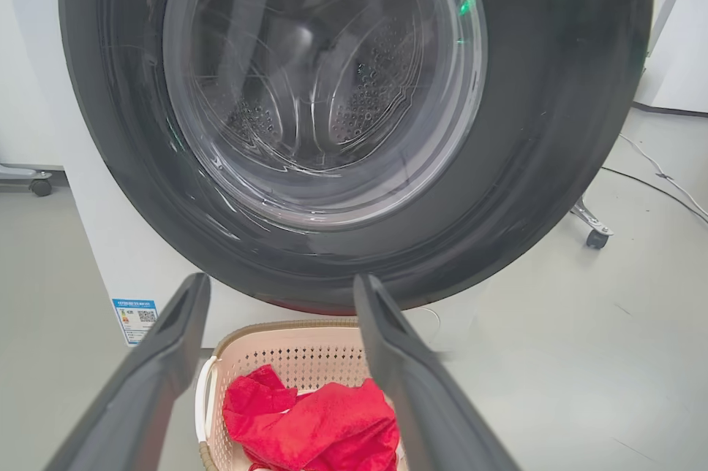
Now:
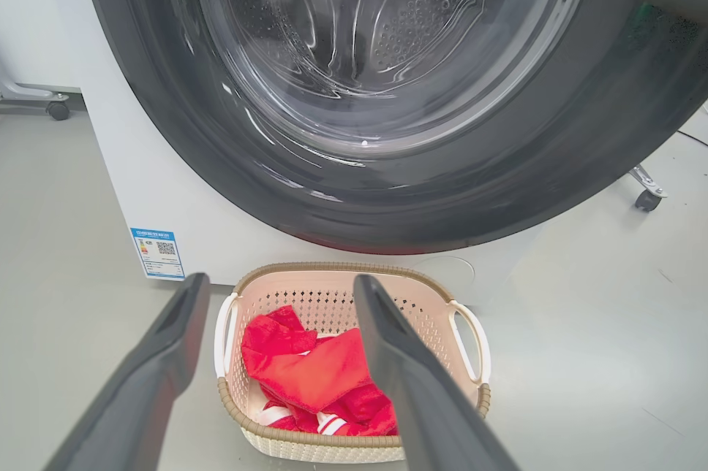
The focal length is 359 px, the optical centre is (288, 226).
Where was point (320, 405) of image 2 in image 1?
[302, 462]
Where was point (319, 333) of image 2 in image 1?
[300, 390]
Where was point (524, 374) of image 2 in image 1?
[499, 416]
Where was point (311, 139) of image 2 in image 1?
[278, 213]
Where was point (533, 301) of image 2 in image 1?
[502, 343]
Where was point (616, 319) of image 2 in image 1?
[581, 354]
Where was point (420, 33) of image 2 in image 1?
[363, 117]
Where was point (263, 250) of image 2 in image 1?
[240, 316]
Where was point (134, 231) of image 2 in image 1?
[115, 301]
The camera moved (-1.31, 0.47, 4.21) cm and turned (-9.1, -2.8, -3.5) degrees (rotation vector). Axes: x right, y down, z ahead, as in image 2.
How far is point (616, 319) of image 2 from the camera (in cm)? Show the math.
In image 1: (581, 354)
Lens distortion: too large to triangulate
Estimated depth ≈ 60.2 cm
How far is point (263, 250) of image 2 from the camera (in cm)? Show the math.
In image 1: (240, 316)
Lens distortion: small
With the camera's turn undone = (240, 316) rotated by (9.1, 2.8, 3.5) degrees = (255, 254)
Disparity in x = 255 − 263 = -8 px, too small to triangulate
Estimated depth ≈ 51.6 cm
